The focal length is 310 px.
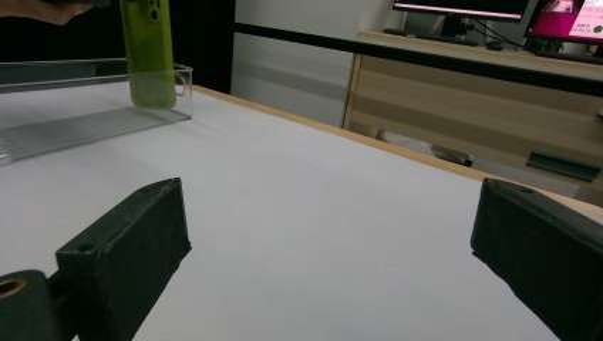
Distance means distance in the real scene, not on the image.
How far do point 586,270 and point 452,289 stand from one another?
175 mm

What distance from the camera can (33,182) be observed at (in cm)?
27.3

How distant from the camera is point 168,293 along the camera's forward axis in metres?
0.19

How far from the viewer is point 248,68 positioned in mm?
1773

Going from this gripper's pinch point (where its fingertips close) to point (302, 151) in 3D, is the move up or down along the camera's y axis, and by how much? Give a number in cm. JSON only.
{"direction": "up", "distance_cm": 3.1}

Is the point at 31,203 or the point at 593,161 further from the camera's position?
the point at 593,161

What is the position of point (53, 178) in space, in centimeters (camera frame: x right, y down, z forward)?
(-22.8, 0.7, 28.3)

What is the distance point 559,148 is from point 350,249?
1320mm

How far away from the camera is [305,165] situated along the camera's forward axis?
369 mm

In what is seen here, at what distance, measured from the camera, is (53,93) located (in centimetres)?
30.6

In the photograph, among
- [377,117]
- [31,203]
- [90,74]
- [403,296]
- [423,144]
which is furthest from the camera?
[423,144]

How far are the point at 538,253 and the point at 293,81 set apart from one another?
164.9 cm

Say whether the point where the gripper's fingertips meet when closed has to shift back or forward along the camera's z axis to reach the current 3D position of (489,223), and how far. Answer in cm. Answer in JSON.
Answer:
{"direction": "back", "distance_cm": 2.3}

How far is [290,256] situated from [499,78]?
0.97 meters

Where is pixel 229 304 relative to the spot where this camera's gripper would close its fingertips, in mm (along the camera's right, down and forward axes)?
(-52, 75, 74)

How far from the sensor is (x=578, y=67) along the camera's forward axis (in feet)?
3.34

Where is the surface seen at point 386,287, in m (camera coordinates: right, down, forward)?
(0.059, 0.081, 0.212)

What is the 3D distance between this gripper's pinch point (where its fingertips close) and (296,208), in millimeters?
178

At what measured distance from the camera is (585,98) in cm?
106.5

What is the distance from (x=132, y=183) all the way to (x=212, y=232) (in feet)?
0.35

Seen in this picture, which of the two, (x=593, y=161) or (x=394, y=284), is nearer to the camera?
(x=394, y=284)

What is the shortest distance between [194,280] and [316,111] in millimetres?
1490

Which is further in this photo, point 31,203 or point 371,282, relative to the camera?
point 31,203

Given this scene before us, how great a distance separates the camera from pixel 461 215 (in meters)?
0.31

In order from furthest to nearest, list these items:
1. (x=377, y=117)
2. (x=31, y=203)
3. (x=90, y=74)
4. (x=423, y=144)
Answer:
(x=423, y=144)
(x=377, y=117)
(x=90, y=74)
(x=31, y=203)

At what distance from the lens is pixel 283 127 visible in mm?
480

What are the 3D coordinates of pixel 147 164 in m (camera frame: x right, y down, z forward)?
(-0.163, -0.007, 0.327)
